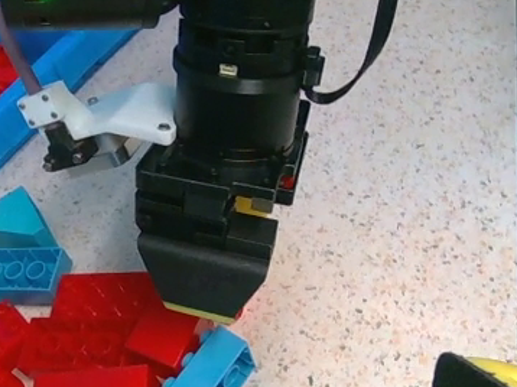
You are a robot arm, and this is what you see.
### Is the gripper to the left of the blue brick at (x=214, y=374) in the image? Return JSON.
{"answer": true}

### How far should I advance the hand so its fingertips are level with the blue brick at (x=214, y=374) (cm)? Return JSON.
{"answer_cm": 13.8}

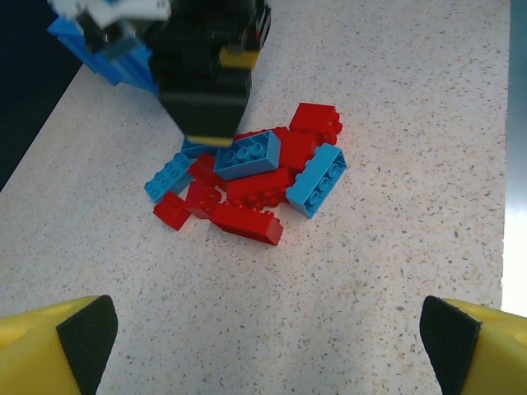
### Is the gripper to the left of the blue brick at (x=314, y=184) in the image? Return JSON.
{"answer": true}

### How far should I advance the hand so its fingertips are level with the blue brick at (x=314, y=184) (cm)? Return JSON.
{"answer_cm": 18.9}

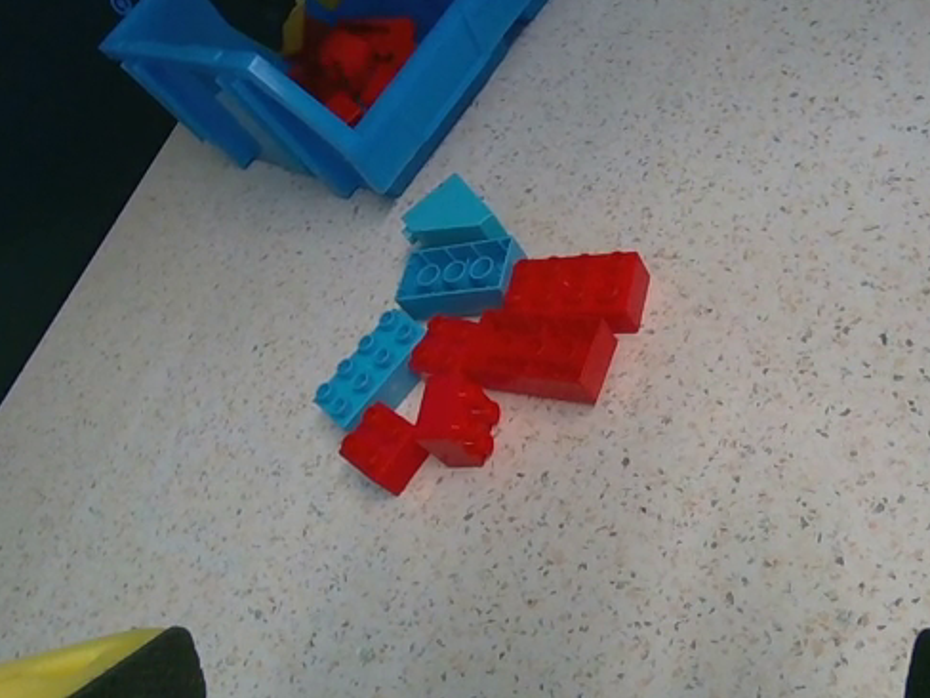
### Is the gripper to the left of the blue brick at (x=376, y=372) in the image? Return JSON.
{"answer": false}

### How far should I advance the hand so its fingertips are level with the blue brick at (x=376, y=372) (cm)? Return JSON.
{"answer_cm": 26.4}

